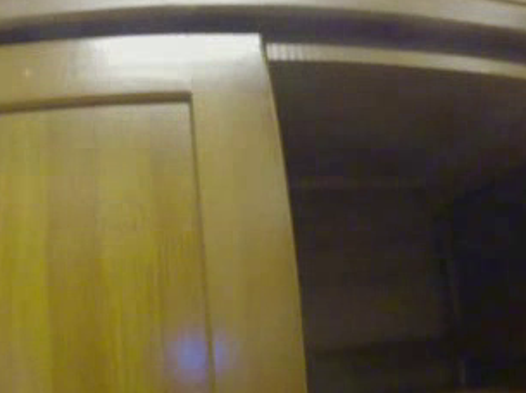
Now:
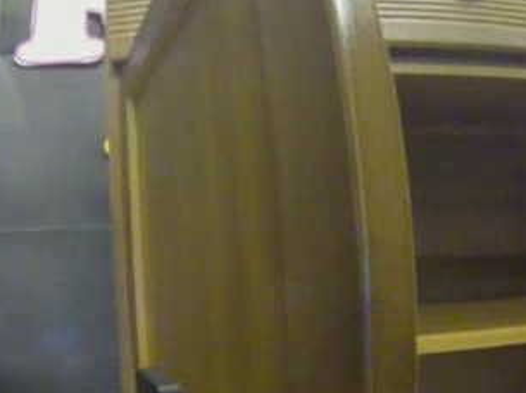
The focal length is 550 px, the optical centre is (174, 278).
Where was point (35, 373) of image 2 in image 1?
out of view
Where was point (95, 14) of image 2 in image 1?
out of view
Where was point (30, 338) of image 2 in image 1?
out of view
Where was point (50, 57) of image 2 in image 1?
out of view
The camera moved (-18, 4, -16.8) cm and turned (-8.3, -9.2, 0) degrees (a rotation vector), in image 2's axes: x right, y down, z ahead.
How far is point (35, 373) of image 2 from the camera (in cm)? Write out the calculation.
Match in image 1: out of view, so can't triangulate
Depth ≈ 95.6 cm
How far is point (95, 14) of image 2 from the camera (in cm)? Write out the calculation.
Match in image 1: out of view, so can't triangulate
Depth ≈ 103.6 cm
